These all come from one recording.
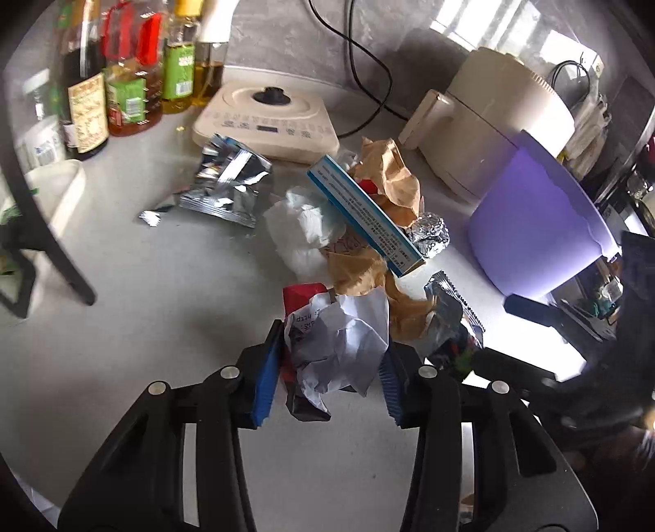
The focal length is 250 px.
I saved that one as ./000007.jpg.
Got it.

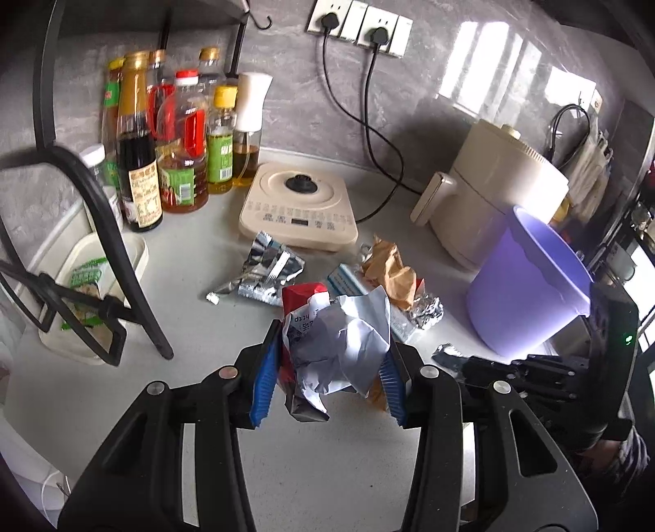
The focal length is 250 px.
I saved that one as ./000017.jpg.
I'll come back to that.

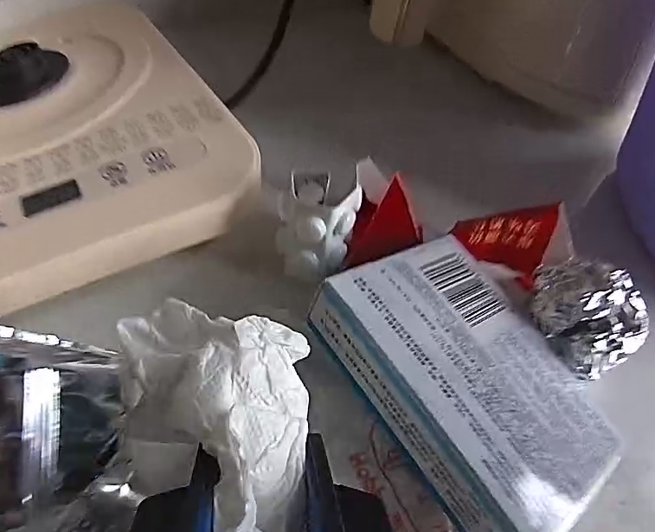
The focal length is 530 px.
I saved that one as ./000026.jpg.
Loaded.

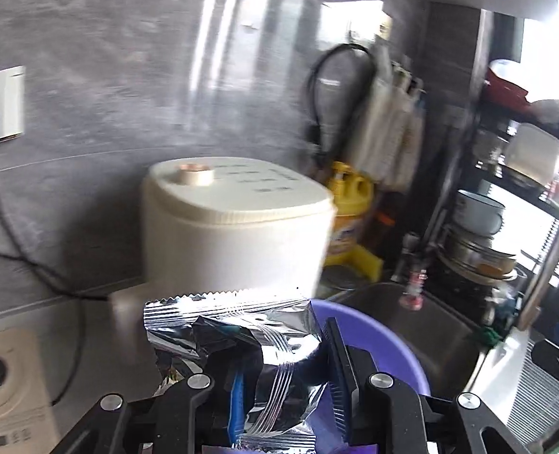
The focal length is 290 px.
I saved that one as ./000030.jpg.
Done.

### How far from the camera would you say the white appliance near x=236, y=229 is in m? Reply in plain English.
Somewhere near 0.239 meters.

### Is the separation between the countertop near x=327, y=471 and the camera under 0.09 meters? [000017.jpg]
no

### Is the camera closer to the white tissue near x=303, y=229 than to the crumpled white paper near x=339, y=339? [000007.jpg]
no

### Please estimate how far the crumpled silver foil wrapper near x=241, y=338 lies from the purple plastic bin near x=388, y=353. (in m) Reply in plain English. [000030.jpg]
That's roughly 0.213 meters.

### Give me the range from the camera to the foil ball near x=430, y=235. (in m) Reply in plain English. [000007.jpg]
It's roughly 0.216 meters from the lens.

